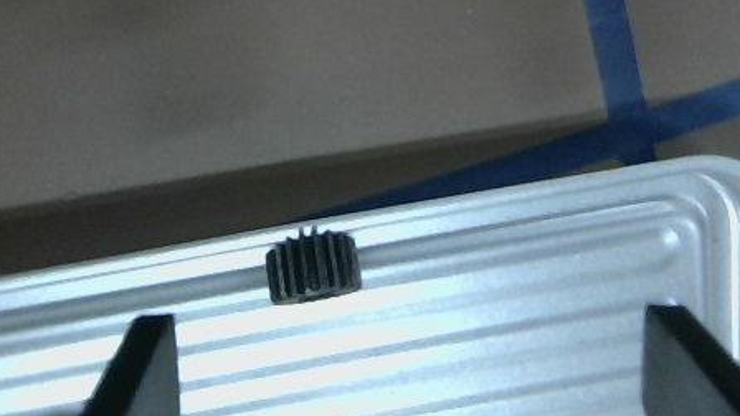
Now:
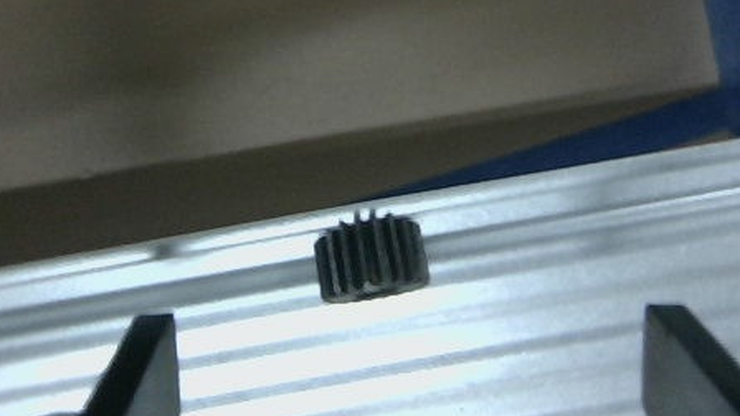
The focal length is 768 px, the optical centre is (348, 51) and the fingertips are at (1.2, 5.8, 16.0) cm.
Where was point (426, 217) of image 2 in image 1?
[360, 232]
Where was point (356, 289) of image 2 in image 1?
[299, 293]
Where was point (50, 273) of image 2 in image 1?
[41, 280]
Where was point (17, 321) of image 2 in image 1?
[10, 320]
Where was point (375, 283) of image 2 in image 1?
[315, 288]
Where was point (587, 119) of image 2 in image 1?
[497, 149]
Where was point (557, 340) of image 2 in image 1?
[473, 334]
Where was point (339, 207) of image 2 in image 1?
[286, 225]
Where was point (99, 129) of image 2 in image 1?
[83, 156]
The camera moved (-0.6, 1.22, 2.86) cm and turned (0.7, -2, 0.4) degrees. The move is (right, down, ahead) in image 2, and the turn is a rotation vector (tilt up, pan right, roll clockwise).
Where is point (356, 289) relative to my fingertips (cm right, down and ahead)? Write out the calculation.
Match in image 1: (299, 293)
Lens distortion: small
Corrected for the turn = (299, 293) rotated by (-0.7, 2, -0.4) degrees = (327, 303)
Parallax in x = 327 − 356 = -29 px
Pixels from centre = 327 − 348 = -21 px
Depth = (focal length × move right − pixels from centre × move ahead) ÷ parallax = (768 × (-0.6) − (-21) × 2.86) ÷ (-29) = (-460.8 − (-60.06)) ÷ (-29) = -400.74 ÷ (-29) = 13.8 cm
Right of the camera = (x − centre x) × depth ÷ focal length = (356 − 348) × 13.8 ÷ 768 = 0.1 cm
Down from the camera = (y − centre y) × depth ÷ focal length = (289 − 51) × 13.8 ÷ 768 = 4.3 cm
From the fingertips = (right, down, depth) − fingertips = (0.1, 4.3, 13.8) − (1.2, 5.8, 16.0) = (-1.1, -1.5, -2.2) cm
Between the fingers? maybe
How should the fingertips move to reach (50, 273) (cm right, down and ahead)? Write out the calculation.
Match in image 1: (41, 280)
Lens distortion: small
Corrected for the turn = (41, 280) rotated by (-0.7, 2, -0.4) degrees = (72, 289)
Parallax in x = 72 − 50 = 22 px
Pixels from centre = 72 − 348 = -276 px
Depth = (focal length × move right − pixels from centre × move ahead) ÷ parallax = (768 × (-0.6) − (-276) × 2.86) ÷ 22 = (-460.8 − (-789.36)) ÷ 22 = 328.56 ÷ 22 = 14.9 cm
Right of the camera = (x − centre x) × depth ÷ focal length = (50 − 348) × 14.9 ÷ 768 = -5.8 cm
Down from the camera = (y − centre y) × depth ÷ focal length = (273 − 51) × 14.9 ÷ 768 = 4.3 cm
From the fingertips = (right, down, depth) − fingertips = (-5.8, 4.3, 14.9) − (1.2, 5.8, 16.0) = (-7.0, -1.5, -1.1) cm
Between the fingers? no
